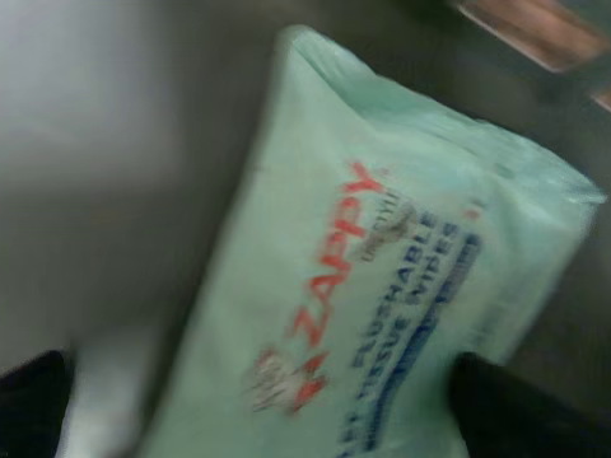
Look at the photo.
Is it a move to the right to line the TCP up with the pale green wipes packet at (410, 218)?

Yes.

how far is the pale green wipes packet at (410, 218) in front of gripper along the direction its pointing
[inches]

~1.0 inches.

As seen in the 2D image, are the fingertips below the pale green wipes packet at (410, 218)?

Yes.

